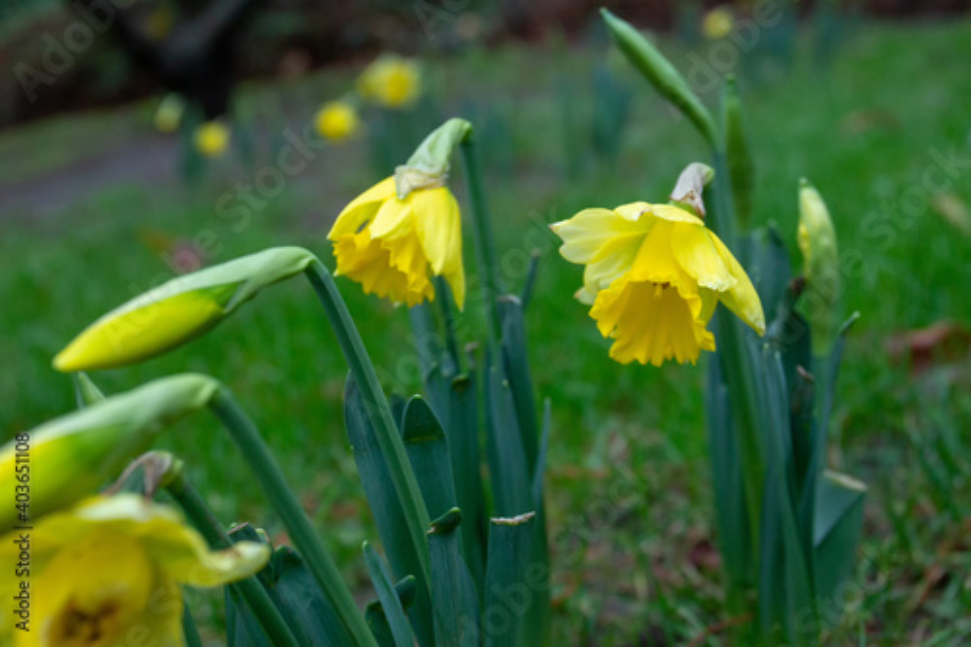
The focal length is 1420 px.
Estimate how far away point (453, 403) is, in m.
0.503
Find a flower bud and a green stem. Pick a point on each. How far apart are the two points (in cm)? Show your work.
Flower bud: pixel (818, 267), depth ~ 52.7 cm
Green stem: pixel (740, 368), depth ~ 51.8 cm
Difference across the image ~ 4.8 cm
Depth difference = 52.7 - 51.8 = 0.9 cm
Total distance = sqrt(difference across the image**2 + depth difference**2) = sqrt(4.8**2 + 0.9**2) = 4.9 cm
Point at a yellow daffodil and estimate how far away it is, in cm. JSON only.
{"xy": [177, 309], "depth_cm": 37.3}
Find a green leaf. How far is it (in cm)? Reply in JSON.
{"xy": [387, 508], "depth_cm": 47.2}
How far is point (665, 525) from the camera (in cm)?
68.1
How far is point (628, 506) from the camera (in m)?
0.691
